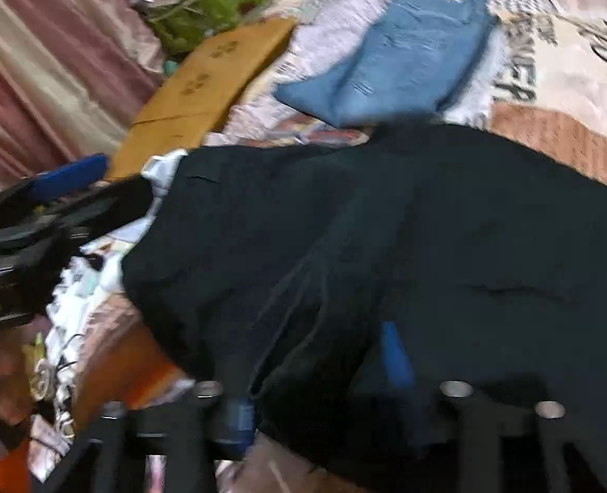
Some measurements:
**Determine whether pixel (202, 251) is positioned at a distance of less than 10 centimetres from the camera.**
Nope

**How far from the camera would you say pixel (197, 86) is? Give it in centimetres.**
62.5 centimetres

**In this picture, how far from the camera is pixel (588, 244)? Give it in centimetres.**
12.2 centimetres

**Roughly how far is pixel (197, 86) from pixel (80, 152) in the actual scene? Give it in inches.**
39.9 inches

